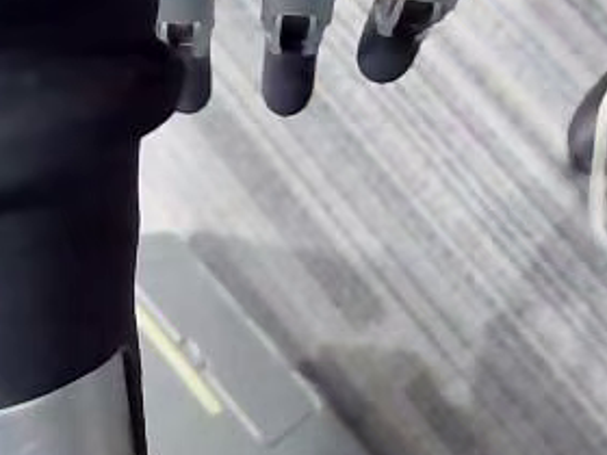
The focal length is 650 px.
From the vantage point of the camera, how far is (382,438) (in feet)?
1.541

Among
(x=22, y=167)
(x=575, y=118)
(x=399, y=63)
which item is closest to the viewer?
(x=22, y=167)

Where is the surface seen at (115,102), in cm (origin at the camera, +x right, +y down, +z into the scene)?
(-1.6, -1.1, 5.3)

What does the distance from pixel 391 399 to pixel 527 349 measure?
92 millimetres

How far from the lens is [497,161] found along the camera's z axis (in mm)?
449

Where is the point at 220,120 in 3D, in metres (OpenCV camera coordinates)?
(-0.063, -0.082, 0.495)

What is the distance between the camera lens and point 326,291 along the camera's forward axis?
0.477 meters

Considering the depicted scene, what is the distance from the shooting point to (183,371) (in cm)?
35.8

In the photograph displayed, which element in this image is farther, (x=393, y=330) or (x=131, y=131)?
(x=393, y=330)

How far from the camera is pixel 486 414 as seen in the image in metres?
0.454

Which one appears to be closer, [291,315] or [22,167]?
[22,167]

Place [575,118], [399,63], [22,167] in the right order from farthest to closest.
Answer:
[575,118] → [399,63] → [22,167]

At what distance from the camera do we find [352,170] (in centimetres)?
47.0

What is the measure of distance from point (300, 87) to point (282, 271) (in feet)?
1.041

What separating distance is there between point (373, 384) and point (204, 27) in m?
0.363

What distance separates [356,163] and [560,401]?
19.9 cm

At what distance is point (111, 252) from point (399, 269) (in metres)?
0.414

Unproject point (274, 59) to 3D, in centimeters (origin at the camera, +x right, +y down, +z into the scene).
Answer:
(-0.8, -4.3, 16.9)

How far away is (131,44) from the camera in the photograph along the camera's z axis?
54 millimetres

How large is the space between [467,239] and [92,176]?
41.8cm

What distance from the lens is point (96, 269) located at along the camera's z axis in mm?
58

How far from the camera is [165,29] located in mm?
141

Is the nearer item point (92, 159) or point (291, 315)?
point (92, 159)
